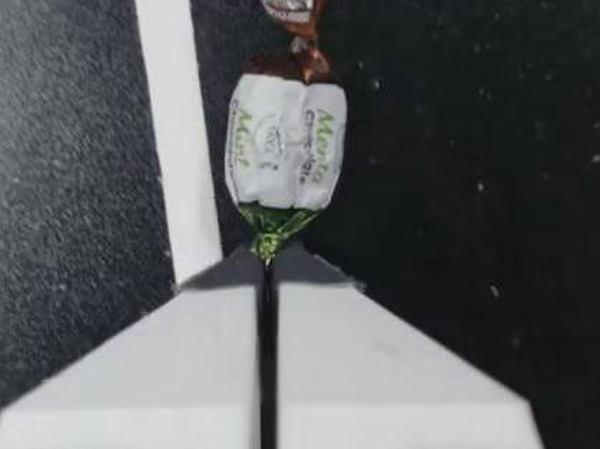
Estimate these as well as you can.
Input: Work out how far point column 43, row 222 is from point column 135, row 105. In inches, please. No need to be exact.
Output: 1 in
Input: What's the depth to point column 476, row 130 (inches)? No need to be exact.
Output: 6 in
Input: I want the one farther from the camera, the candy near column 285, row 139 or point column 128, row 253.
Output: point column 128, row 253
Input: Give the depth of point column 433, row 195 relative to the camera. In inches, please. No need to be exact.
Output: 6 in
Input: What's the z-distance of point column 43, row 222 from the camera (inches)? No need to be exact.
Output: 6 in
